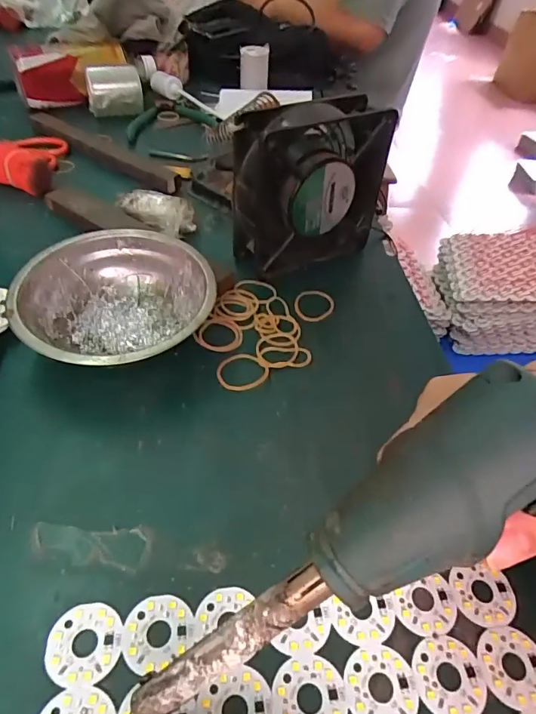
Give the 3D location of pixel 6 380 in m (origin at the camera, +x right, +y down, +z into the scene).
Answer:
(-0.171, 0.016, 0.295)

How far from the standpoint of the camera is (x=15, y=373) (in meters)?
0.299

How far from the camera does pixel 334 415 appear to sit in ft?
0.944

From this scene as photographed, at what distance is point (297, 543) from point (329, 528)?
0.095 m

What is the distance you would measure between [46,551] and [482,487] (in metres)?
0.200

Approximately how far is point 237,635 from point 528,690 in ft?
0.464

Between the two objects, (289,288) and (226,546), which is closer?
(226,546)

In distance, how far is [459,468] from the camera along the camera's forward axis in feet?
0.427

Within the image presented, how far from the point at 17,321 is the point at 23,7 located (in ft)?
3.092

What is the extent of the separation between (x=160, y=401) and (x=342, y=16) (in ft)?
2.755

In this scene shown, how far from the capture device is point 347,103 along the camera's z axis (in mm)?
350

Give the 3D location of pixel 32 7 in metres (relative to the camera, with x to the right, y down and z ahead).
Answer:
(-0.458, -0.680, 0.881)

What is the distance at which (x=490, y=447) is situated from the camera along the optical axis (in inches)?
5.09

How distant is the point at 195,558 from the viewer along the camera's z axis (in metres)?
0.222

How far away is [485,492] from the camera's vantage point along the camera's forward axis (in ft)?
0.417

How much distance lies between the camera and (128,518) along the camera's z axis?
0.764 ft

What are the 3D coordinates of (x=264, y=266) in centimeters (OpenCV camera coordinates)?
(-0.3, -7.4, 36.9)

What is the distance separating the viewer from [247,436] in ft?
0.900

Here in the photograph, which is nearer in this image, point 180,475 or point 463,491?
point 463,491

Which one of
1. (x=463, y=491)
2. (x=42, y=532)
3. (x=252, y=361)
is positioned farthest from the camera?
(x=252, y=361)

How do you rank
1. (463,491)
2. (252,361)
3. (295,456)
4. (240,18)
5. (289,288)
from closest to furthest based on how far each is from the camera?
1. (463,491)
2. (295,456)
3. (252,361)
4. (289,288)
5. (240,18)

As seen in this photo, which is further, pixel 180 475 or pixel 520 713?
pixel 180 475

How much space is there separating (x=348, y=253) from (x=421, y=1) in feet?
2.763
